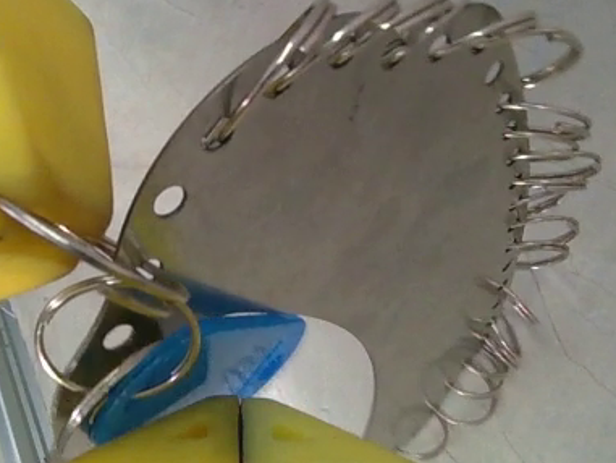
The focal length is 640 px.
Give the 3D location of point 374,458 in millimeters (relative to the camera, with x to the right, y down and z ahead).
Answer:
(7, 26, 75)

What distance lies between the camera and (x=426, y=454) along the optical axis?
0.723ft

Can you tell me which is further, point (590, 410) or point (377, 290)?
point (590, 410)

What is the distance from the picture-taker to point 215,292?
10.7 centimetres

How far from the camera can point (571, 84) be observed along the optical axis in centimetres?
22.7

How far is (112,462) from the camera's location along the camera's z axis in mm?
71

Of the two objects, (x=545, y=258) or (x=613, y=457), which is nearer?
(x=613, y=457)

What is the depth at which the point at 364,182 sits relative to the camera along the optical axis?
125 mm

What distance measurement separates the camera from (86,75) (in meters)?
0.071

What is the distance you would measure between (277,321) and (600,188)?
141 mm

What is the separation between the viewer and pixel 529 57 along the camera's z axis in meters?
0.236

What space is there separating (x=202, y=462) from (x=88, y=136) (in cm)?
3.9

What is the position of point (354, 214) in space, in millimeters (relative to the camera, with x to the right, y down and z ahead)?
(9, -3, 128)

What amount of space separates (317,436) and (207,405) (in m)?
0.016

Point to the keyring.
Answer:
(92, 238)

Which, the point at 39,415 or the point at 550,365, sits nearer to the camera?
the point at 550,365

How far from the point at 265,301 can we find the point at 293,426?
3.8 centimetres

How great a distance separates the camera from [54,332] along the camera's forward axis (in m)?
0.312
